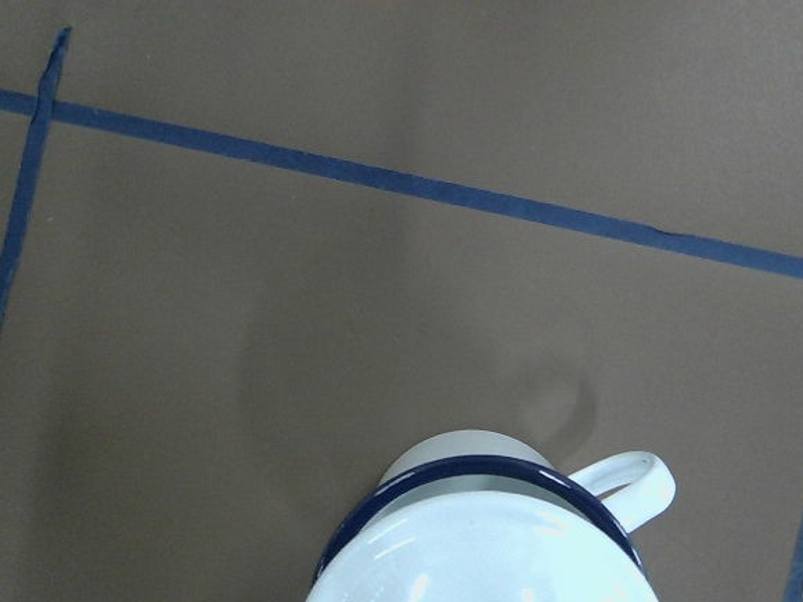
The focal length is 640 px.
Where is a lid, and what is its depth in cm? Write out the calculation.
Position in the image: (493, 577)
Edges: (320, 577), (644, 577)
Size in the image = 644 − 320 = 324 px
Physical size ≈ 8.9 cm
Distance = focal length × physical size ÷ size in the image = 640 × 8.9 ÷ 324 = 17.6 cm
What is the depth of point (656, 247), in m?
0.30
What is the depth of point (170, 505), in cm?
30.4
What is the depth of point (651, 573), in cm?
30.3
